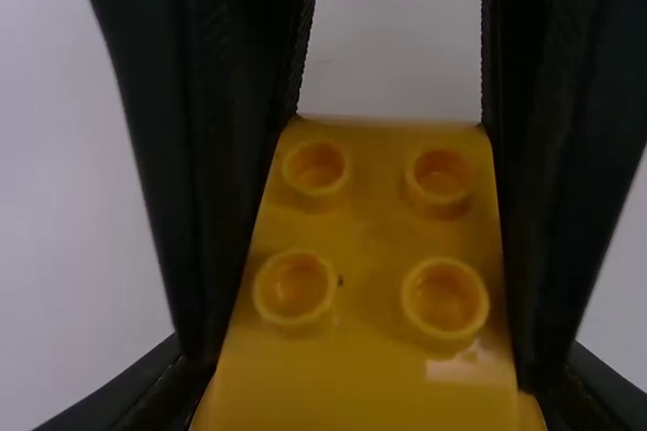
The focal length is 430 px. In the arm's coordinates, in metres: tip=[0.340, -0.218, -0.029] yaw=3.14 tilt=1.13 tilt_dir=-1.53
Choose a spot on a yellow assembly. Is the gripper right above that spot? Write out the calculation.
Yellow assembly: pixel (375, 243)
Going straight down, the gripper lands at: (363, 327)
Error right in the image: about 0.006 m
Error up in the image: about -0.005 m, ignoring height (the point only appears above the landing spot because of the viewpoint)
Image right, in the arm's axes = (cos(yaw), sin(yaw)) = (cos(3.14), sin(3.14)) = (-1.000, 0.002)
Image up, in the arm's axes = (-sin(yaw), cos(yaw)) = (-0.002, -1.000)
Move = error right * image right + error up * image up = 0.006 * (-1.000, 0.002) + (-0.005) * (-0.002, -1.000) = (-0.006, 0.005) m
Target = tip + move = (0.340, -0.218) + (-0.006, 0.005) = (0.334, -0.213) m
Distance to move = sqrt((-0.006)^2 + 0.005^2) = 0.008 m
Lined up (within 0.02 m)? 0.008 < 0.02, so yes
